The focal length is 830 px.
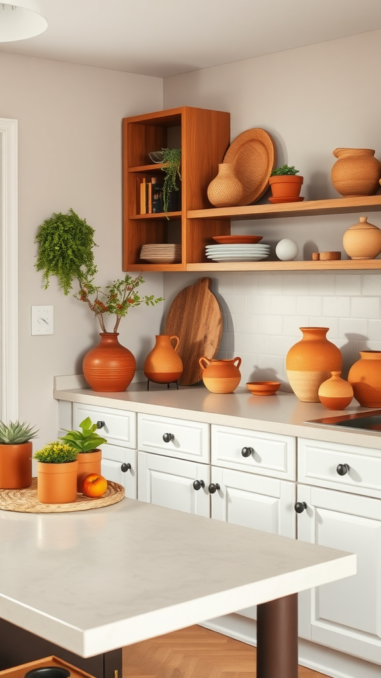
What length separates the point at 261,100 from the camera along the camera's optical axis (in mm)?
4117

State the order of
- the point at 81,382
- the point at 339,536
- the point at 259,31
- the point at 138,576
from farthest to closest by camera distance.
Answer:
1. the point at 81,382
2. the point at 259,31
3. the point at 339,536
4. the point at 138,576

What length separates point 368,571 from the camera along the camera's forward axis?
2945mm

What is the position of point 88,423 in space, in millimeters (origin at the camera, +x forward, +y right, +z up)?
(2178, -265, -220)

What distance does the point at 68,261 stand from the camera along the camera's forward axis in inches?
164

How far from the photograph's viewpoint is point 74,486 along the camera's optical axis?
204 cm

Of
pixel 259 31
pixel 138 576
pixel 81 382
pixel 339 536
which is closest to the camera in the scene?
pixel 138 576

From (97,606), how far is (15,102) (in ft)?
10.5

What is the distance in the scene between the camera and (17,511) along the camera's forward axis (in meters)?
1.98

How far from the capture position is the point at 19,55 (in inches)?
159

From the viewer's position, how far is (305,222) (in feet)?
13.0

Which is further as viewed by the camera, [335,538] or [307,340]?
[307,340]

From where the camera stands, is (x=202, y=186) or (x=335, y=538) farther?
(x=202, y=186)

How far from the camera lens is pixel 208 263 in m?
4.09

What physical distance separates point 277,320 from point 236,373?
0.34 meters

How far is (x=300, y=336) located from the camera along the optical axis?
4020mm

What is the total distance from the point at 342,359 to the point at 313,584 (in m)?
2.27

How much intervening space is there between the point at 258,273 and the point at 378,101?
103 cm

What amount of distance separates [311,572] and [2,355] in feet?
9.15

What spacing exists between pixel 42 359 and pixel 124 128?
4.30 ft

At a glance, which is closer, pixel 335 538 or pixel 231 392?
pixel 335 538

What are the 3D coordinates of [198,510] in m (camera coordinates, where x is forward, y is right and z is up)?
(3.58, 0.04, -0.73)

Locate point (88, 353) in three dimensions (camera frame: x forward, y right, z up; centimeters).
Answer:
(424, -52, -8)
